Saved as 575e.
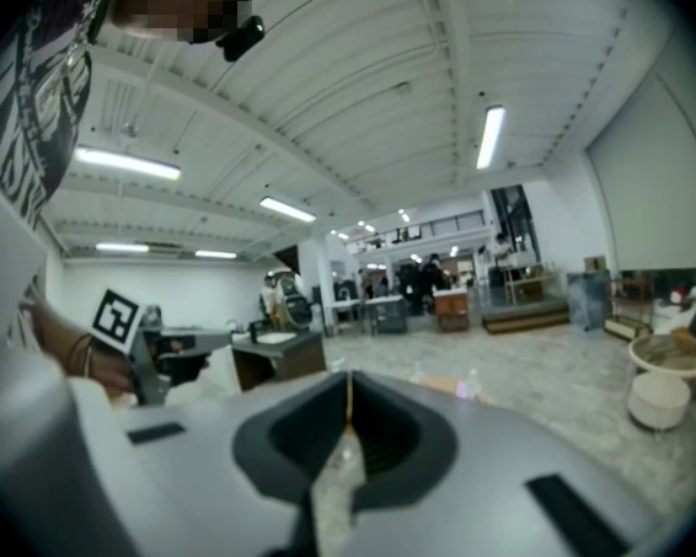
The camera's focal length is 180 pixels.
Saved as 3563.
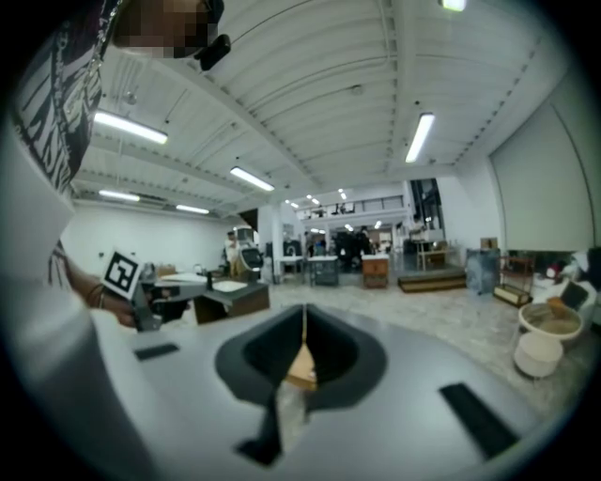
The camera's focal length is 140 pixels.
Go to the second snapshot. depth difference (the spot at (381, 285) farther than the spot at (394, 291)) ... 0.4 meters.
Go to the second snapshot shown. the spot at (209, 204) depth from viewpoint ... 4.5 meters.
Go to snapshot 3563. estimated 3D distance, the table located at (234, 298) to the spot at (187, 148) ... 2.7 meters.
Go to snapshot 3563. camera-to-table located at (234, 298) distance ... 1.0 meters.
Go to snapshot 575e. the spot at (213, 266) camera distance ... 5.1 meters.
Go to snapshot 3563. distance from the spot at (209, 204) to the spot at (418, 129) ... 5.9 meters.
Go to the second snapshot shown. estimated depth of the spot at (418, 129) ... 1.3 meters.
